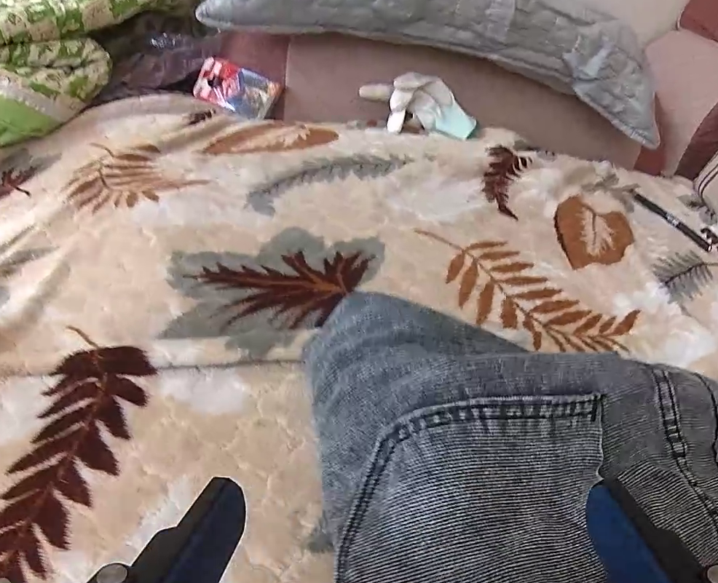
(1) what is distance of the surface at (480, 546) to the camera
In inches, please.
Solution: 5 in.
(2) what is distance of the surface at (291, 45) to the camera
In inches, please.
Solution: 21 in.
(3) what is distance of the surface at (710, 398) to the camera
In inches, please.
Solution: 7 in.
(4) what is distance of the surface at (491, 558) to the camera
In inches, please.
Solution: 5 in.
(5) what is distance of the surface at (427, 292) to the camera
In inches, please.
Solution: 12 in.
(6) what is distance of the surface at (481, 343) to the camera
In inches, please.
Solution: 7 in.
